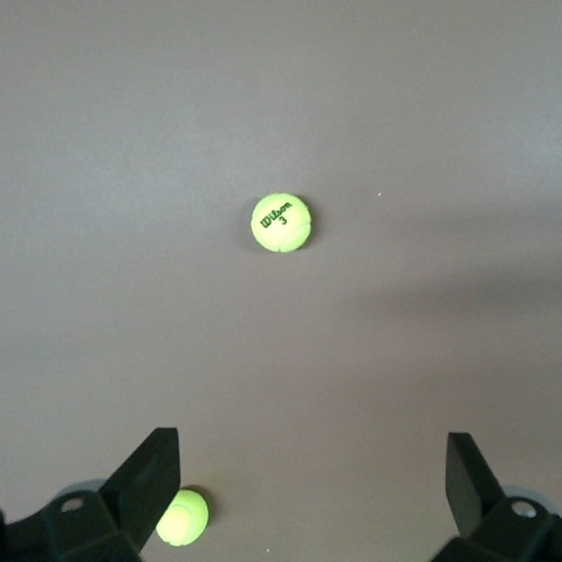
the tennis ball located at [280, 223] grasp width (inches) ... 2.7
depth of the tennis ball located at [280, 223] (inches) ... 19.9
